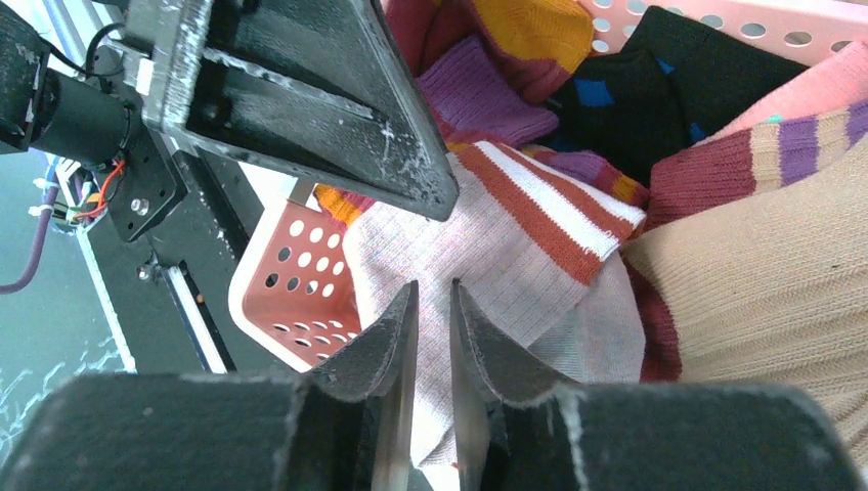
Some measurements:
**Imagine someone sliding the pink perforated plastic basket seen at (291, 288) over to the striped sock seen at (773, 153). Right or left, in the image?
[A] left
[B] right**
[B]

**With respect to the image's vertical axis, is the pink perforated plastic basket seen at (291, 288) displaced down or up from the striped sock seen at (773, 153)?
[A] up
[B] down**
[B]

